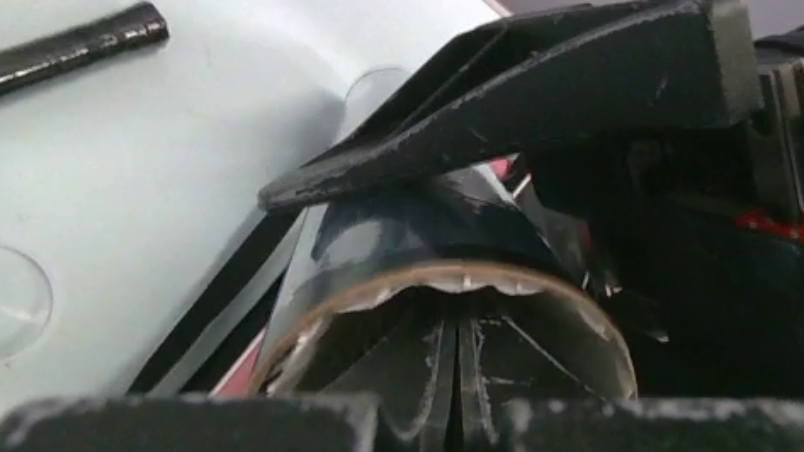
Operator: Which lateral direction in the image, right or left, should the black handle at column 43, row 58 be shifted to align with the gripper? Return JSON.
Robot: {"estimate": "right"}
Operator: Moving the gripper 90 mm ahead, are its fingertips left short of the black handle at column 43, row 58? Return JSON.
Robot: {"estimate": true}
